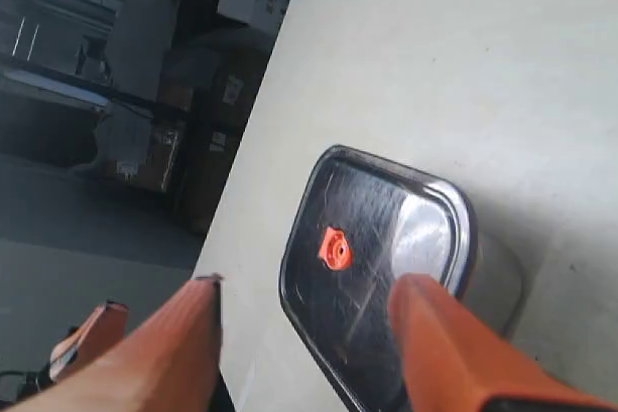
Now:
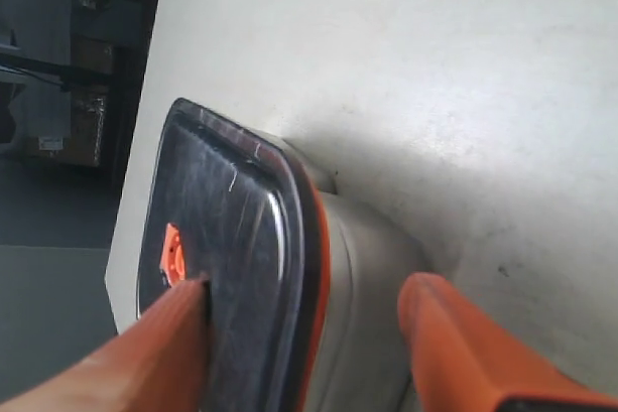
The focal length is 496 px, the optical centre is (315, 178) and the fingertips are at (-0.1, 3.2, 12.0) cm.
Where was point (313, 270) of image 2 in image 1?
[474, 251]
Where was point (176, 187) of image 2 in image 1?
[339, 203]
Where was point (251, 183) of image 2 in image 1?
[424, 201]
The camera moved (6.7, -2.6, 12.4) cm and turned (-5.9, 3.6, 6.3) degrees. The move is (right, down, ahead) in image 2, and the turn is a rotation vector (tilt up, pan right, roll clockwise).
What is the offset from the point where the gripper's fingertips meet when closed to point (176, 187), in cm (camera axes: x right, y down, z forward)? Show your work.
Match in image 1: (339, 203)
Lens distortion: small
With the camera's turn undone = (339, 203) rotated by (5.9, -3.6, -6.3) degrees = (308, 151)
Disparity in x = 308 - 176 = 132 px
Pixels from centre = 308 - 315 = -7 px
Depth = (focal length * move right - pixels from centre * move ahead) / disparity = (496 * 6.7 - (-7) * 12.4) / 132 = (3323.2 - (-86.8)) / 132 = 3410 / 132 = 25.8 cm
Right of the camera = (x - centre x) * depth / focal length = (176 - 315) * 25.8 / 496 = -7.2 cm
Down from the camera = (y - centre y) * depth / focal length = (187 - 178) * 25.8 / 496 = 0.5 cm
From the fingertips = (right, down, depth) - fingertips = (-7.2, 0.5, 25.8) - (-0.1, 3.2, 12.0) = (-7.1, -2.7, 13.8) cm
Between the fingers? no
